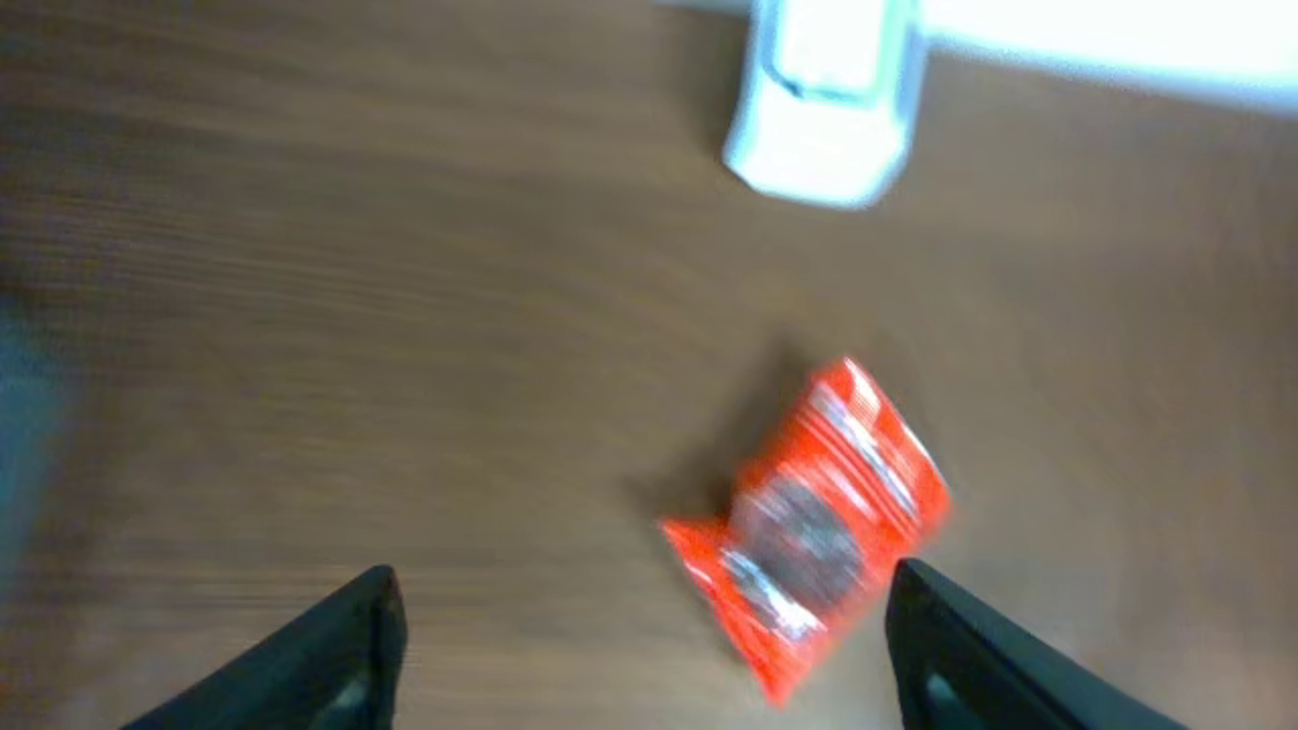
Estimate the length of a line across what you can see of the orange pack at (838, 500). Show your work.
True span ~ 15.6 cm
Endpoints: (717, 618), (910, 432)
Apparent span = sqrt((910 - 717)**2 + (618 - 432)**2) = 268 px
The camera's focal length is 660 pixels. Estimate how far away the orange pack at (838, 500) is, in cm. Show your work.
Distance from the camera = focal length * true span / apparent span = 660 * 15.6 / 268 = 38.4 cm
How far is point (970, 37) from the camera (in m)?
0.48
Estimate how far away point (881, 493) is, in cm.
37.7
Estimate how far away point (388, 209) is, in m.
0.40
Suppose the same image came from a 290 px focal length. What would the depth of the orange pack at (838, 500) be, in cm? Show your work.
Distance from the camera = focal length * true span / apparent span = 290 * 15.6 / 268 = 16.9 cm
